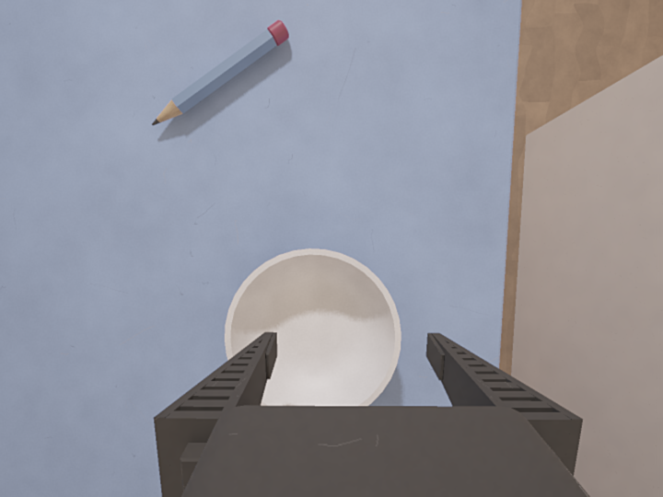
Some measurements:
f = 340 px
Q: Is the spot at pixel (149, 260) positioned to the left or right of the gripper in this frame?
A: From what I can see, left.
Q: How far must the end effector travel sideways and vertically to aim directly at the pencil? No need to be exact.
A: Just 7 cm left and 13 cm up.
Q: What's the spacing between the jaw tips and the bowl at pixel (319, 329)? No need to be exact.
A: Looks like 5 cm.
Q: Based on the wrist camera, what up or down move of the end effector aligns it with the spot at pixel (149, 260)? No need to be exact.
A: I'd say 3 cm up.
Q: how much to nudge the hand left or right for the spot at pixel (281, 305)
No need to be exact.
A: Roughly 4 cm left.
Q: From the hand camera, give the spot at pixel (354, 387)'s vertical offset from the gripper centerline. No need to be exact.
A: I'd say 4 cm down.
